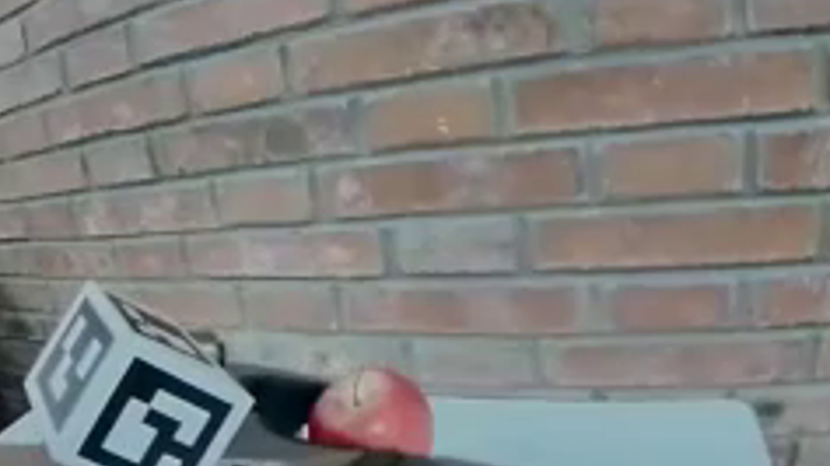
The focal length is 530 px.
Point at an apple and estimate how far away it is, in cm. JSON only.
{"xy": [372, 415], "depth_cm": 29.6}
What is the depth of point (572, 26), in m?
0.363
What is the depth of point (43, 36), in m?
0.503
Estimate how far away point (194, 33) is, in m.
0.449
